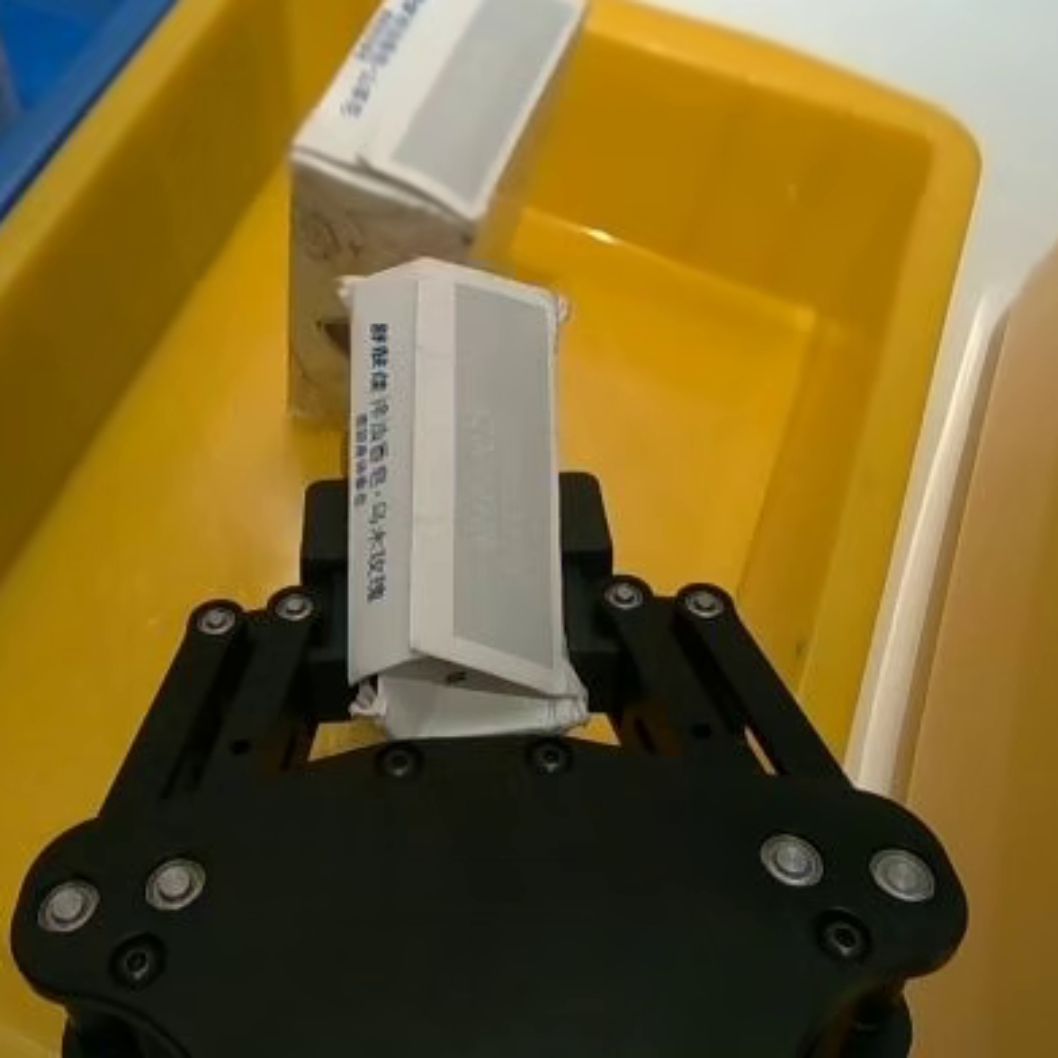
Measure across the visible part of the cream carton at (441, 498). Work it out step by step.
Physical span ~ 2.9 cm
Edge pixels: (352, 504), (556, 491)
Span in pixels = sqrt((556 - 352)**2 + (504 - 491)**2) = 204 px
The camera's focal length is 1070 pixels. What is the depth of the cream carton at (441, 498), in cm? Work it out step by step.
Depth = focal length * physical span / span in pixels = 1070 * 2.9 / 204 = 15.2 cm
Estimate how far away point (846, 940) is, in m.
0.102
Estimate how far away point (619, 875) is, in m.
0.106
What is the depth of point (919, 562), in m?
0.253
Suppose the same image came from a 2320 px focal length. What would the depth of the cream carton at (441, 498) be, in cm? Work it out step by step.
Depth = focal length * physical span / span in pixels = 2320 * 2.9 / 204 = 33.0 cm
